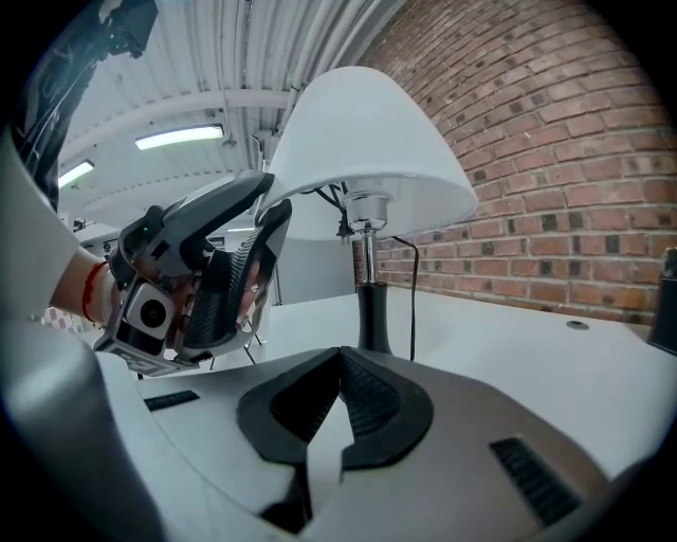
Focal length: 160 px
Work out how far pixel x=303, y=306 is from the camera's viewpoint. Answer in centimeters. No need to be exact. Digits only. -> 58
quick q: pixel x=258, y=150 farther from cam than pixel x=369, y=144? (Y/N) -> Y
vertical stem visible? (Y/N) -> Y
